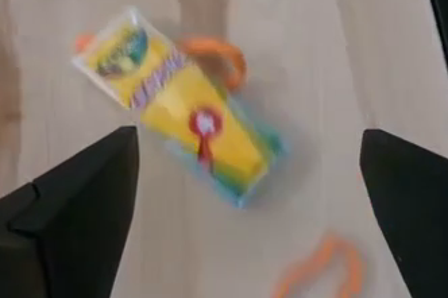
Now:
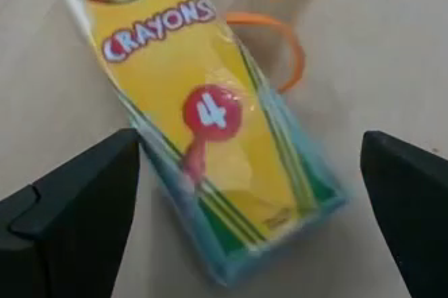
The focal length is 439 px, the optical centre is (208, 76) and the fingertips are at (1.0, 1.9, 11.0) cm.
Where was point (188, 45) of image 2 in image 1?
[178, 86]
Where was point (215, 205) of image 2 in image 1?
[223, 172]
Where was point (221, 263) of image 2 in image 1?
[235, 200]
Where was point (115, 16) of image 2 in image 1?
[129, 83]
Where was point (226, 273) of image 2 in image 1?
[238, 204]
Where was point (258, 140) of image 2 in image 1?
[234, 128]
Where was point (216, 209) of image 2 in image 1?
[225, 174]
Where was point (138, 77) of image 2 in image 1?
[157, 115]
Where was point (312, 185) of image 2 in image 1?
[269, 145]
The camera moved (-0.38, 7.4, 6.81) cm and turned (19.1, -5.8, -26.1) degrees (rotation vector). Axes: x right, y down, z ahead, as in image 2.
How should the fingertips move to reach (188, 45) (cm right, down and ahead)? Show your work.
Match in image 1: (178, 86)
Lens distortion: small
With the camera's turn undone = (178, 86) rotated by (-19.1, 5.8, 26.1) degrees = (185, 229)
Shift in y = 229 - 45 = 184 px
Pixels from centre = 229 - 76 = 153 px
Depth = (focal length × move down - pixels from centre × move ahead) / shift = (439 × 7.4 - 153 × 6.81) / 184 = (3248.6 - 1041.93) / 184 = 2206.67 / 184 = 12.0 cm
Right of the camera = (x - centre x) × depth / focal length = (188 - 208) × 12.0 / 439 = -0.5 cm
Down from the camera = (y - centre y) × depth / focal length = (45 - 76) × 12.0 / 439 = -0.8 cm
Offset = (right, down, depth) - fingertips = (-0.5, -0.8, 12.0) - (1.0, 1.9, 11.0) = (-1.5, -2.7, 1.0) cm
Is that point where the fingertips would close? no
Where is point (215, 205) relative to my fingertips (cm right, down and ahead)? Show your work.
Match in image 1: (223, 172)
Lens distortion: small
With the camera's turn undone = (223, 172) rotated by (-19.1, 5.8, 26.1) degrees = (185, 347)
Shift in y = 347 - 205 = 142 px
Pixels from centre = 347 - 76 = 271 px
Depth = (focal length × move down - pixels from centre × move ahead) / shift = (439 × 7.4 - 271 × 6.81) / 142 = (3248.6 - 1845.51) / 142 = 1403.09 / 142 = 9.9 cm
Right of the camera = (x - centre x) × depth / focal length = (215 - 208) × 9.9 / 439 = 0.2 cm
Down from the camera = (y - centre y) × depth / focal length = (205 - 76) × 9.9 / 439 = 2.9 cm
Offset = (right, down, depth) - fingertips = (0.2, 2.9, 9.9) - (1.0, 1.9, 11.0) = (-0.8, 1.0, -1.1) cm
Is that point where the fingertips would close? yes
